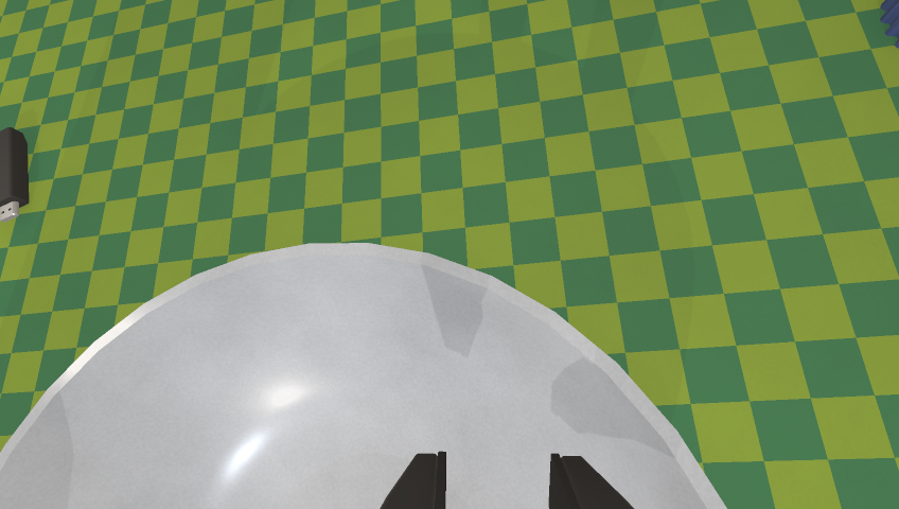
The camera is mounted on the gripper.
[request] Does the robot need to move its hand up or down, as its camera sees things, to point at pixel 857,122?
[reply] up
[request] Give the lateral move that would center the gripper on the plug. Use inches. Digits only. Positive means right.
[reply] -8.2
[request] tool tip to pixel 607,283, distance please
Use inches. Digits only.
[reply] 2.9
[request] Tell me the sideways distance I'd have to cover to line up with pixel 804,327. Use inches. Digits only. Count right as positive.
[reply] +3.6
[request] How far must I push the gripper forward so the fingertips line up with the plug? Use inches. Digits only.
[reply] 4.4
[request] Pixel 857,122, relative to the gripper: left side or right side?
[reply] right
